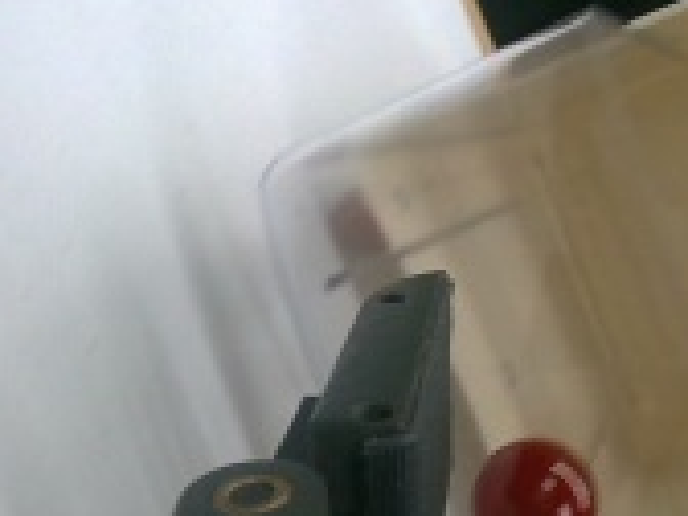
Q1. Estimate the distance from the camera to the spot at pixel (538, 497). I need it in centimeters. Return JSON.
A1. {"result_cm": 11}

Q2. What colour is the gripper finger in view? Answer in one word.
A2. Black

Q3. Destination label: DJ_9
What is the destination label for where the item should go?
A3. The destination label is DJ_9.

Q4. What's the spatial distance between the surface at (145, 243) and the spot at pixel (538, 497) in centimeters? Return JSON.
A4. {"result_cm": 8}

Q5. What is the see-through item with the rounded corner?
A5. It is a clear plastic container.

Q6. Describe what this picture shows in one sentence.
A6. A dark gripper finger is held near a clear plastic container, with a shiny red round object close by and a white surface to the left.

